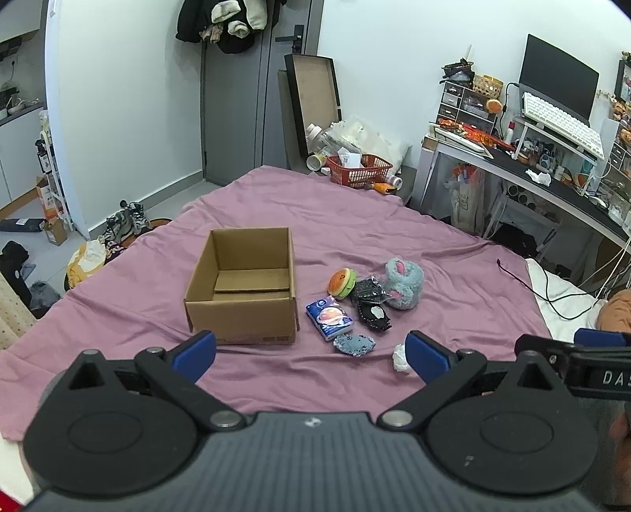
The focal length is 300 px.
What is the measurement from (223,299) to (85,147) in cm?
125.1

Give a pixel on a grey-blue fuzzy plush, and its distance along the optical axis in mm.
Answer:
[403,284], 489 mm

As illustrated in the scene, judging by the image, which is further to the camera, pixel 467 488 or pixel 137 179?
pixel 137 179

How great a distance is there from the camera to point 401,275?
0.509 metres

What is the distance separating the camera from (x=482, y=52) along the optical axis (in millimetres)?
763

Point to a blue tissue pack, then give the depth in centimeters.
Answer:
[329,317], 46.2 centimeters

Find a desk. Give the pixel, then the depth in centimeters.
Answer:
(510,165), 69.4 centimeters

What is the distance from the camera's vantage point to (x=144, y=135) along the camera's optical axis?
1.321m

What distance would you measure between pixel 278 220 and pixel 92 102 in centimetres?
119.4

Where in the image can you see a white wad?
(400, 357)

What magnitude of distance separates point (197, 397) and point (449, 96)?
1.148 m

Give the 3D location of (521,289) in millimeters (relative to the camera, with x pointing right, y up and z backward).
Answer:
(521, -66, -588)

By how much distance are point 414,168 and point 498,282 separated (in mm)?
766

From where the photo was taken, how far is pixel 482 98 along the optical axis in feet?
2.626

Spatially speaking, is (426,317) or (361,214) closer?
(426,317)

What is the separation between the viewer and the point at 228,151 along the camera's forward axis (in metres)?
1.697

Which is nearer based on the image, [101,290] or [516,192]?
[101,290]

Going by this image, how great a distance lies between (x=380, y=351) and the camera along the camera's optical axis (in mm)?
431

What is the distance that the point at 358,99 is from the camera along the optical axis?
1.172 meters

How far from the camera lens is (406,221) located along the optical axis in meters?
0.760

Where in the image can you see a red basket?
[359,167]

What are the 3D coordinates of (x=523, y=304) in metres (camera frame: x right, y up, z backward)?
(0.492, -0.097, -0.546)

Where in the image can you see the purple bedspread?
[434,244]
